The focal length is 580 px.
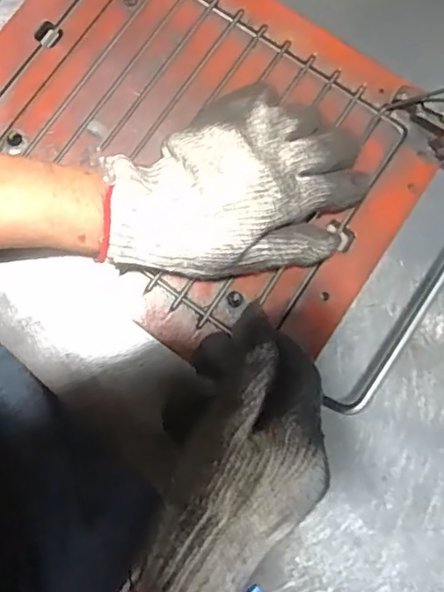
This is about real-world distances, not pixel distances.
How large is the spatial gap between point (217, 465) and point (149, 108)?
231 millimetres

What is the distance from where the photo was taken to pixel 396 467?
0.403 metres

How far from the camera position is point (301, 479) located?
0.291 meters

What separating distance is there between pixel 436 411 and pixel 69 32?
1.163 ft

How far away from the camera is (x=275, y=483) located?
286mm

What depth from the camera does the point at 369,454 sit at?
0.400 m

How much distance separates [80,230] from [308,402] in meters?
0.145

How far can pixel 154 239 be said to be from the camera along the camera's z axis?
0.317 meters

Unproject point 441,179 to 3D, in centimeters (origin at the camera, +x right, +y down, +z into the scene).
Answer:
(14.7, -8.4, 40.9)

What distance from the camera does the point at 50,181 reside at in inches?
11.77

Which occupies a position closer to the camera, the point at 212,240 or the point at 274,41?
the point at 212,240

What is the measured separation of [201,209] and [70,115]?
13.3 centimetres

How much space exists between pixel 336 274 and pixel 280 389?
0.378 ft

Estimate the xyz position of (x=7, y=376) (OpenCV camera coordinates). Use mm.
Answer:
(-185, 66, 486)

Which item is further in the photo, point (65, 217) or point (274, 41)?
point (274, 41)

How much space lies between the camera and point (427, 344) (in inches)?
16.25

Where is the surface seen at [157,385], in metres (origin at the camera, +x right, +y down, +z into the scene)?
(-0.045, 0.055, 0.386)

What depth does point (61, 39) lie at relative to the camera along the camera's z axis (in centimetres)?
37.5

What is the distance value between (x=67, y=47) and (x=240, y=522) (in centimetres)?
31.4

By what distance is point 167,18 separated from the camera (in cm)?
38.3
